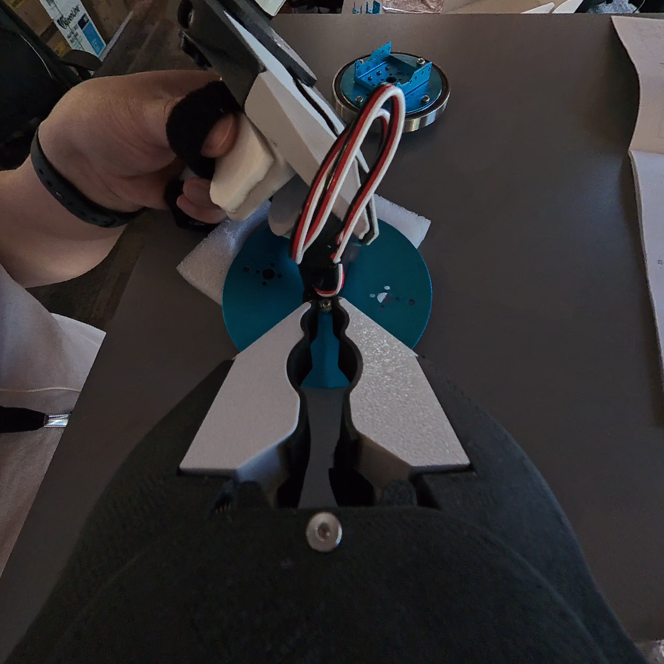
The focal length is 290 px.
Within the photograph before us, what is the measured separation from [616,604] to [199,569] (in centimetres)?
17.5

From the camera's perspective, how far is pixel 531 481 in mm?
62

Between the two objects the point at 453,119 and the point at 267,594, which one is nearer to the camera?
the point at 267,594

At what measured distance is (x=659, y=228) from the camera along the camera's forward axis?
0.194 m

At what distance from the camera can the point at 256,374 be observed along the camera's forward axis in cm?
9.0

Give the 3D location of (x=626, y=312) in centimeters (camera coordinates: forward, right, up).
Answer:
(17.3, 17.2, 1.2)

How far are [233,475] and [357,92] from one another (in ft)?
0.919

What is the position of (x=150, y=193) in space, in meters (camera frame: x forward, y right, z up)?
(0.182, -0.114, 0.088)

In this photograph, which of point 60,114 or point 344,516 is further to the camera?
point 60,114

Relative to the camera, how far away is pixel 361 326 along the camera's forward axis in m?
0.111

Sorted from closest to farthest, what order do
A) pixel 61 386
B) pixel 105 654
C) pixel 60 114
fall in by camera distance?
pixel 105 654 < pixel 60 114 < pixel 61 386

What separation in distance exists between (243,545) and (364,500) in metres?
0.106

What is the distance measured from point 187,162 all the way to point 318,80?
0.217m

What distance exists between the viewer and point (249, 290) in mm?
171

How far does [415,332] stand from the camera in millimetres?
155

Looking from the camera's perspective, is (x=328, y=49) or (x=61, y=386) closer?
(x=61, y=386)

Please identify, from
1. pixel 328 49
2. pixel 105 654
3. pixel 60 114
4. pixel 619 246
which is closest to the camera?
pixel 105 654

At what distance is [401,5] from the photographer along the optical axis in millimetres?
1235

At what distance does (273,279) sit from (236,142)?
0.071 metres

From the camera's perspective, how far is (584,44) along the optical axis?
0.278m

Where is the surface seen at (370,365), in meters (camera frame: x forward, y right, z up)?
(0.093, 0.012, -0.011)

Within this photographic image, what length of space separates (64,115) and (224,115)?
10.6 centimetres

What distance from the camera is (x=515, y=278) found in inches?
7.24
